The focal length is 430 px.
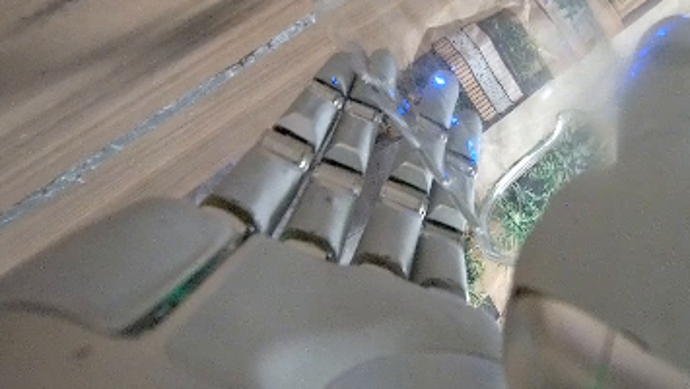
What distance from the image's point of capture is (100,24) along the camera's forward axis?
0.461 ft

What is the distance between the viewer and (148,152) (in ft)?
0.912

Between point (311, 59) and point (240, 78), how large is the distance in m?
0.086

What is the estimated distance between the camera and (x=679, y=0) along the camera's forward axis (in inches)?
26.55

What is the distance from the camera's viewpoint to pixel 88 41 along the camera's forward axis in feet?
0.474

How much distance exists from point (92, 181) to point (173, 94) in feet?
0.245

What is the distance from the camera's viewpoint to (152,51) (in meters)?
0.175

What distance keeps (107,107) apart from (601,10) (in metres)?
0.712

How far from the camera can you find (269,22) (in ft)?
0.729

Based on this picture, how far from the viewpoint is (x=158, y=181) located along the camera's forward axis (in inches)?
14.20

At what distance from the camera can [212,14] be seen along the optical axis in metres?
0.178

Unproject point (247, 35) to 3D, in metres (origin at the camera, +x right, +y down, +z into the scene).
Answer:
(-0.047, -0.073, 0.220)

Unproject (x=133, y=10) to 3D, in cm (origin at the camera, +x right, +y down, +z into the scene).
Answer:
(-6.5, -5.4, 14.4)

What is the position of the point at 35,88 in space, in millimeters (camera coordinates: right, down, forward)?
(-95, -31, 150)

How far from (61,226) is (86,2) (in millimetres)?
208

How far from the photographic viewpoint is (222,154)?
0.427 meters
